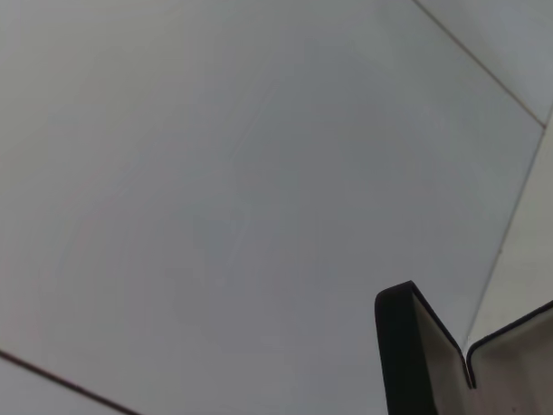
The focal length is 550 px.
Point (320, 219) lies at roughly forty-two centimetres from the camera.
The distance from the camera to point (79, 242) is thirty-two centimetres.
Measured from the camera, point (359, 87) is forty-four centimetres away.
